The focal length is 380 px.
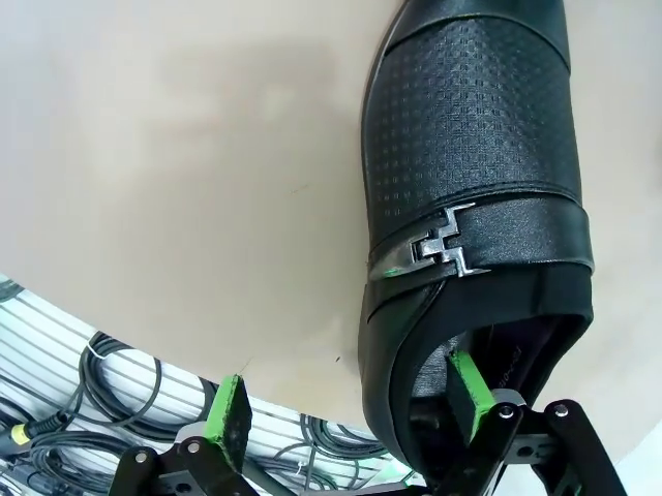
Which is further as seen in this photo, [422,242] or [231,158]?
[231,158]

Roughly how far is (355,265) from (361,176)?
0.046 meters

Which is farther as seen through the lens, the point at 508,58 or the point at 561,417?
the point at 508,58

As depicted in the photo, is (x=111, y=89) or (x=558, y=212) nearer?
(x=558, y=212)

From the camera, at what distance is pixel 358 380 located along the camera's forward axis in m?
0.226

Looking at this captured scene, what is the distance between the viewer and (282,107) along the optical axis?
15.3 cm

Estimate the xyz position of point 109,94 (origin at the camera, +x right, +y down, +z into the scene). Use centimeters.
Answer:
(-10.2, -7.3, 14.1)

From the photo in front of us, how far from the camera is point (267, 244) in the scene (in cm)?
18.0

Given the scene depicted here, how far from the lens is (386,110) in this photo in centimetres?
13.8

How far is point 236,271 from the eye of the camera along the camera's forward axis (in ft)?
0.607

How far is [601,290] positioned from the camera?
0.215 meters

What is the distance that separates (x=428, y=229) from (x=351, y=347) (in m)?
0.111

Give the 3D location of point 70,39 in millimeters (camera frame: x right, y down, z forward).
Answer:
(-123, -101, 125)

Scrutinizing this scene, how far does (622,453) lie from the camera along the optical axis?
36.1cm

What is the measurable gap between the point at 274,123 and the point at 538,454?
0.527 ft

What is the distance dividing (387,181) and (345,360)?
0.120 metres

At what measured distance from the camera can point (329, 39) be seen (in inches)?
5.57
